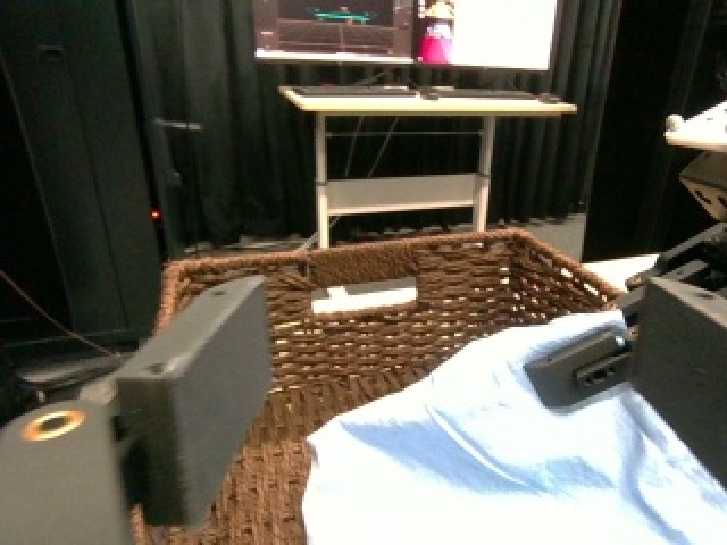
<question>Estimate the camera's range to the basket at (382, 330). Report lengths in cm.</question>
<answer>I'd say 38.5 cm.</answer>
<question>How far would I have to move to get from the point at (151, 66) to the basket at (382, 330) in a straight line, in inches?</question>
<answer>I'd say 51.5 in.</answer>
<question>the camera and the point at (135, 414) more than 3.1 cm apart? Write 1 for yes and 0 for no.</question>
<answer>1</answer>
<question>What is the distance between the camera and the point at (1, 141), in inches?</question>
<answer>50.5 in, roughly.</answer>
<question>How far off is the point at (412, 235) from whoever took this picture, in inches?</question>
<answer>I'd estimate 104.1 in.</answer>
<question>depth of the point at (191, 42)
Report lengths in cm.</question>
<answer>Around 199.1 cm.</answer>
